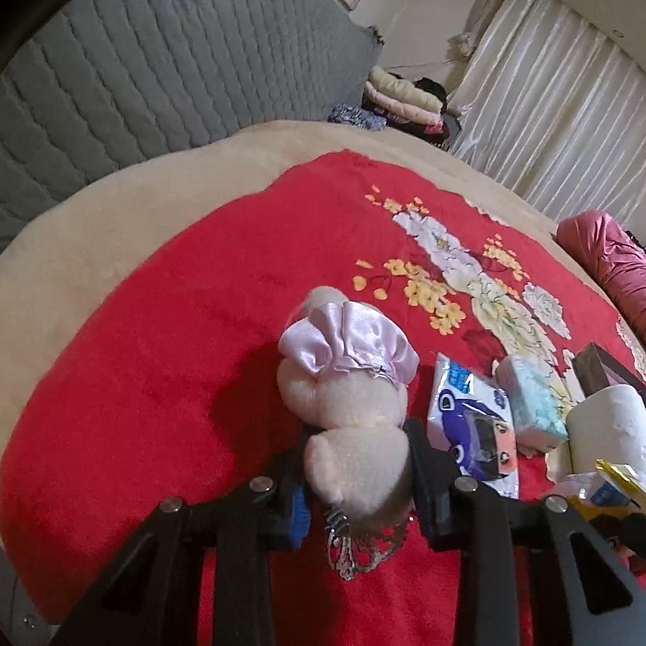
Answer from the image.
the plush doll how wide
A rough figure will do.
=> Roughly 46 millimetres.
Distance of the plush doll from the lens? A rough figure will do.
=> Around 114 millimetres.
